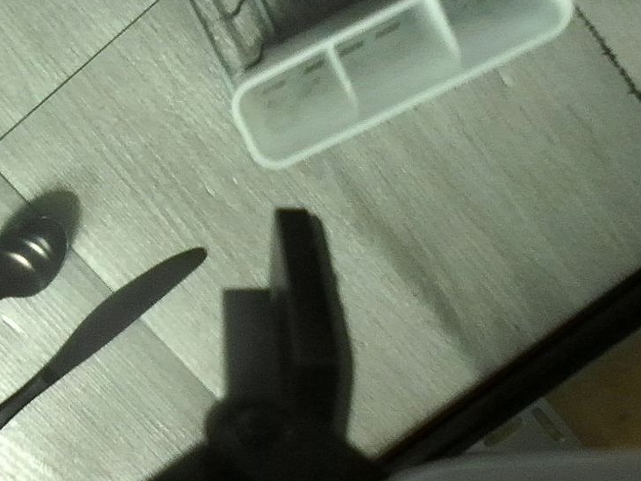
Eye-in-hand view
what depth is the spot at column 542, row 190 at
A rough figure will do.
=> approximately 23 inches
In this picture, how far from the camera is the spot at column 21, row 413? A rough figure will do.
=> approximately 23 inches
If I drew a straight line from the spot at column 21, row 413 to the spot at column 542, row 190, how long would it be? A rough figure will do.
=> approximately 14 inches
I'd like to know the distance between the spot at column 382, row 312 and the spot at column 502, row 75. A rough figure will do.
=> approximately 6 inches
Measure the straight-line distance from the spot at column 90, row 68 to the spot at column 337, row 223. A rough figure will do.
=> approximately 7 inches
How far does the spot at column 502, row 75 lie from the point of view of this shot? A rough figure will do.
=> approximately 22 inches
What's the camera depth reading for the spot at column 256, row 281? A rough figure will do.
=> approximately 23 inches
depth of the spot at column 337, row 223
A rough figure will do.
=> approximately 22 inches
